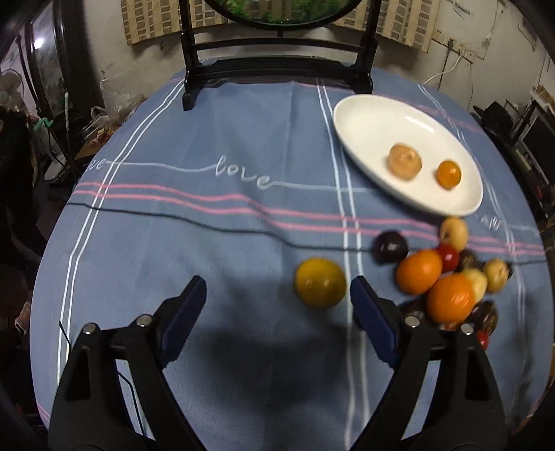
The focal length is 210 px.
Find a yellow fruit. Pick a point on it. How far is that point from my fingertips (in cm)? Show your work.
Where the fingertips would meet: pixel (276, 275), depth ~ 13.1 cm
Yellow fruit: pixel (320, 283), depth ~ 14.6 cm
Ahead = object depth - fingertip depth = 14.6 - 13.1 = 1.5 cm
Right of the fingertips ~ 3.1 cm
Down from the fingertips ~ 1.1 cm
Distance = sqrt(ahead**2 + right**2 + down**2) = sqrt(1.5**2 + 3.1**2 + 1.1**2) = 3.6 cm
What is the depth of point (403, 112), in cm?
30.2
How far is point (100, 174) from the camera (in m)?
0.220
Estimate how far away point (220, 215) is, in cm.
19.9
